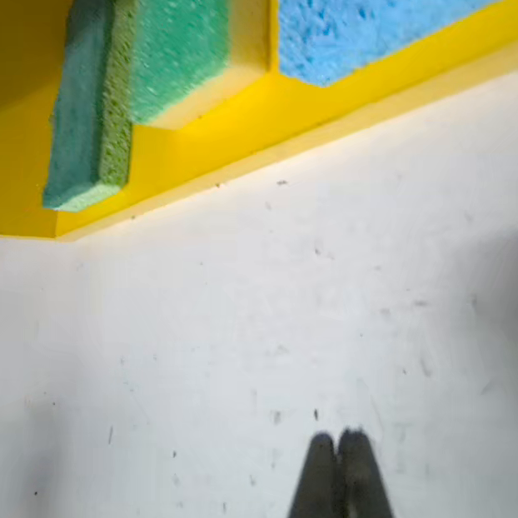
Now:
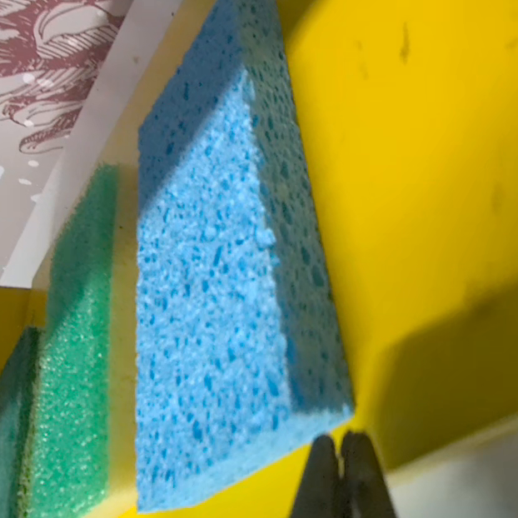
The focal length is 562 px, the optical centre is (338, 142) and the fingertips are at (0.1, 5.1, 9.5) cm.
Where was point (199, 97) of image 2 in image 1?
out of view
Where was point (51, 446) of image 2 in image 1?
[156, 35]
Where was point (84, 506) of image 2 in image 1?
[206, 73]
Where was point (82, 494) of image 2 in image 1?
[203, 62]
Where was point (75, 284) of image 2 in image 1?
out of view
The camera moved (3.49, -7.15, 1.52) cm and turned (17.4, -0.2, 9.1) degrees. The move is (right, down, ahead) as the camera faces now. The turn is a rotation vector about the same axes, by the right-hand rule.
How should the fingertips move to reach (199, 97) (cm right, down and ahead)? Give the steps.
In image 1: out of view, so can't triangulate
Depth ≈ 15.6 cm
Right of the camera = (x - centre x) * depth / focal length = (199 - 338) * 15.6 / 562 = -3.9 cm
Down from the camera = (y - centre y) * depth / focal length = (97 - 142) * 15.6 / 562 = -1.2 cm
Offset = (right, down, depth) - fingertips = (-3.9, -1.2, 15.6) - (0.1, 5.1, 9.5) = (-4.0, -6.3, 6.1) cm
Between the fingers? no
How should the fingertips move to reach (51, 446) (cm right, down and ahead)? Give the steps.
In image 1: (156, 35)
Lens distortion: small, but non-square pixels can throw off triangulation
Depth ≈ 20.0 cm
Right of the camera ≈ -10.2 cm
Down from the camera ≈ 10.1 cm
Offset = (right, down, depth) - fingertips = (-10.2, 10.1, 20.0) - (0.1, 5.1, 9.5) = (-10.3, 5.0, 10.5) cm
Between the fingers? no
